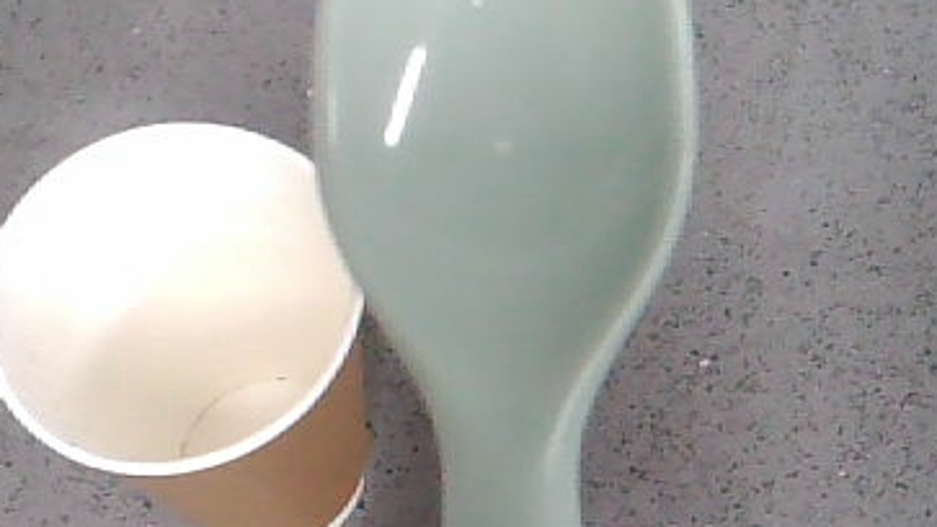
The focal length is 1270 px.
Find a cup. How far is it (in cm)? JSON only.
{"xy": [169, 303], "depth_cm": 36.3}
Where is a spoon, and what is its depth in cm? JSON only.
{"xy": [502, 27], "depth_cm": 15.6}
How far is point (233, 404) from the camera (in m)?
0.418
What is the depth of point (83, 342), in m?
0.333
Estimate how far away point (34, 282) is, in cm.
30.8
